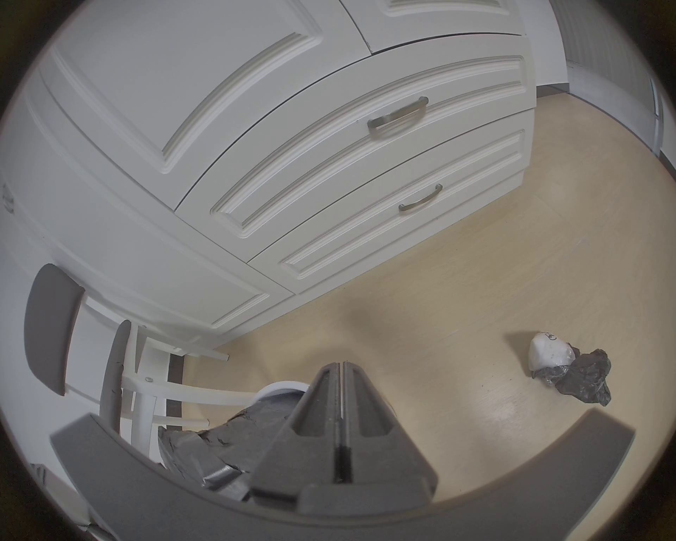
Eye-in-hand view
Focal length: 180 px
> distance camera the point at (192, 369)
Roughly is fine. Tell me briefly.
75cm or so.
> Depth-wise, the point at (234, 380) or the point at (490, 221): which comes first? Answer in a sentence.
The point at (490, 221) is closest.
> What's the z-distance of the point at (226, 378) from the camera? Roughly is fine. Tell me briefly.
Roughly 60cm.
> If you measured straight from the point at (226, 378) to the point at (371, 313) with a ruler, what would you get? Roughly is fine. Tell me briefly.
Estimated: 65cm.
